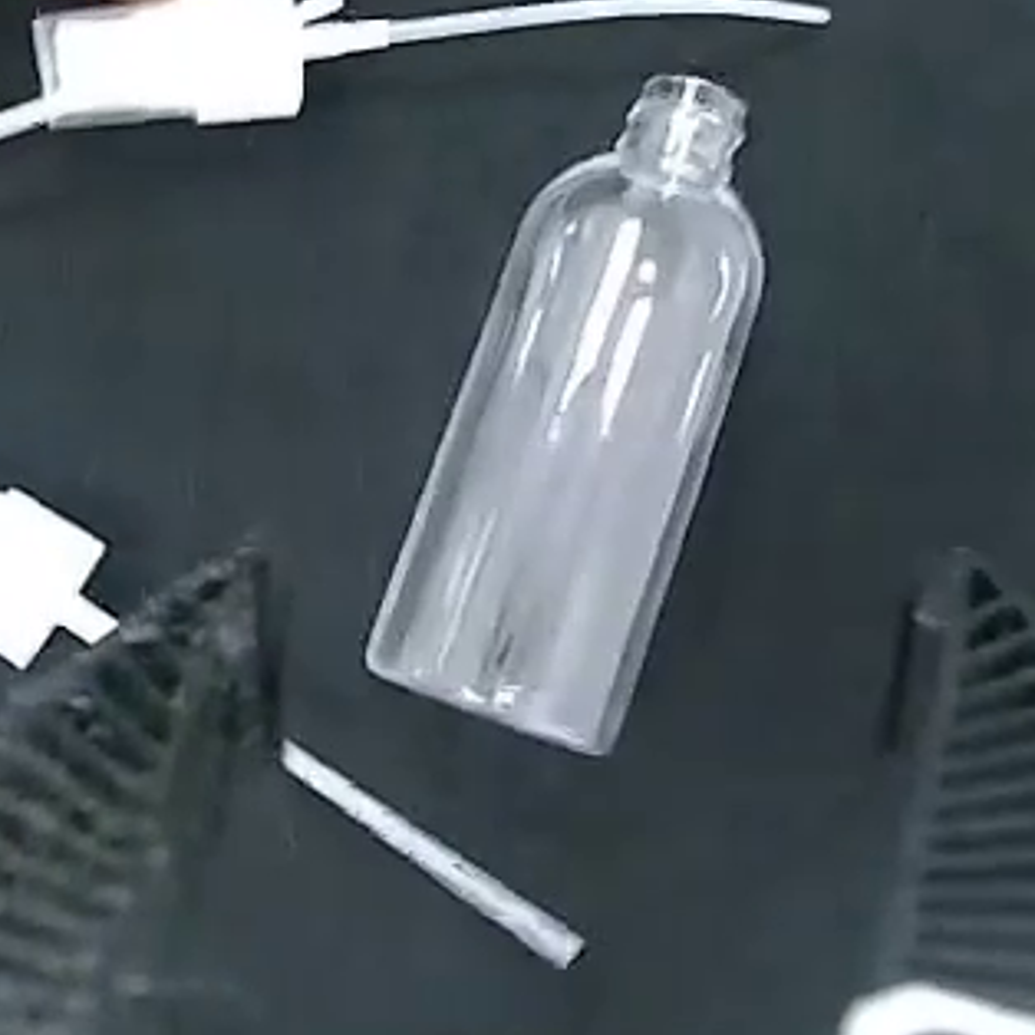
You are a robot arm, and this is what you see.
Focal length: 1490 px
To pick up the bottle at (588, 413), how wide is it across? roughly 41 mm
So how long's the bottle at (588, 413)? roughly 109 mm
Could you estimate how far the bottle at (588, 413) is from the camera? roughly 231 mm
